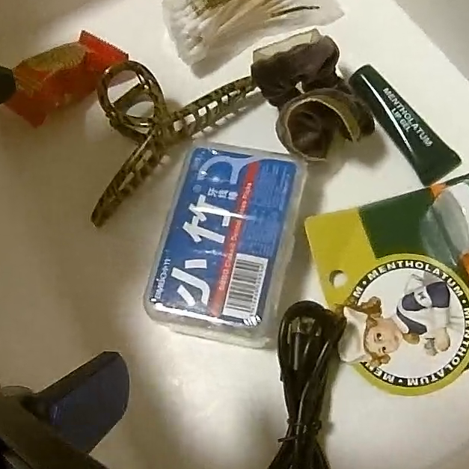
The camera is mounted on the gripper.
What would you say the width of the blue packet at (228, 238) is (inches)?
Roughly 2.2 in.
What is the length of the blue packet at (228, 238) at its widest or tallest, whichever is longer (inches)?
3.3 in, roughly.
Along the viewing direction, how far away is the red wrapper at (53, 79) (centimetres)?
The depth is 27.0 cm.
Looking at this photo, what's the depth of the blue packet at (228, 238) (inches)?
9.3 in.
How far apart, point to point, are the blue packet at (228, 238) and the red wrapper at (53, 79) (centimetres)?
Around 13.7 cm, point to point.
